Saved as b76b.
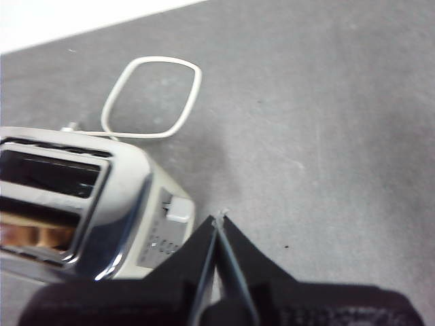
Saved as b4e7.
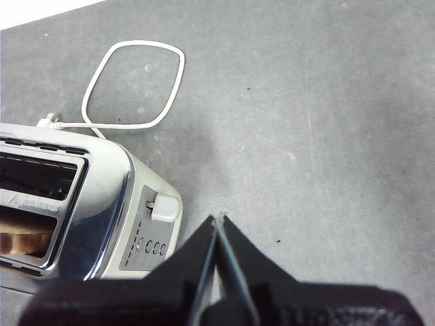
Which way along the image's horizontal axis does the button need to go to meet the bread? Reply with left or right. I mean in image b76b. Left.
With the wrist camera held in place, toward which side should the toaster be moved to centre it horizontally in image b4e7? Right.
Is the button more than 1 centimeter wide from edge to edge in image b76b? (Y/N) Y.
